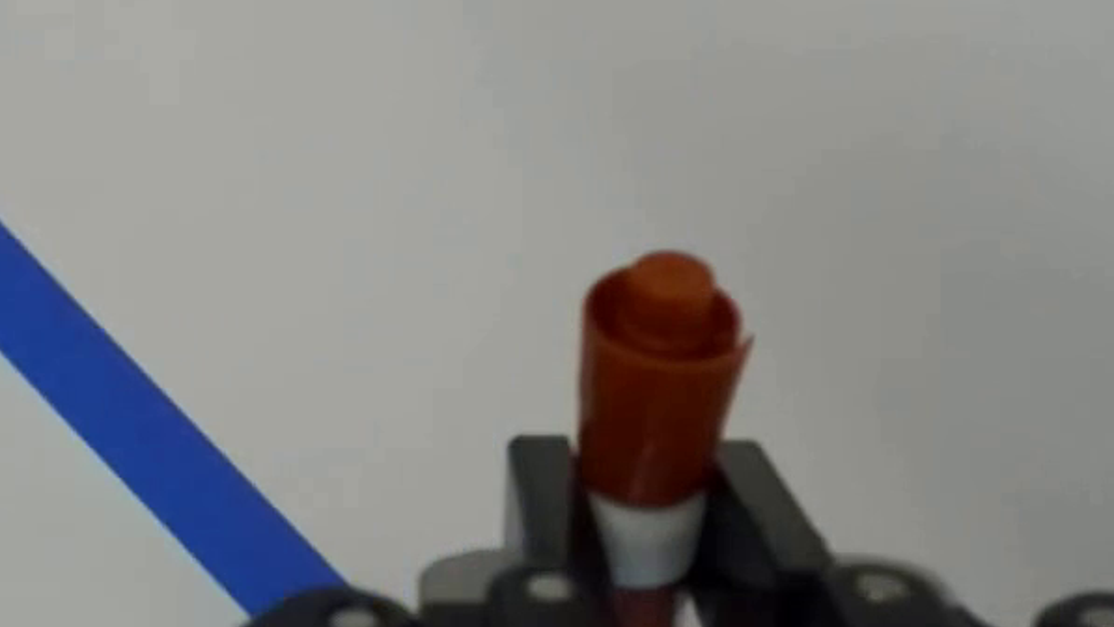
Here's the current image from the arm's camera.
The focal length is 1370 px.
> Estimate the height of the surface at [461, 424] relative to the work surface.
0.000m
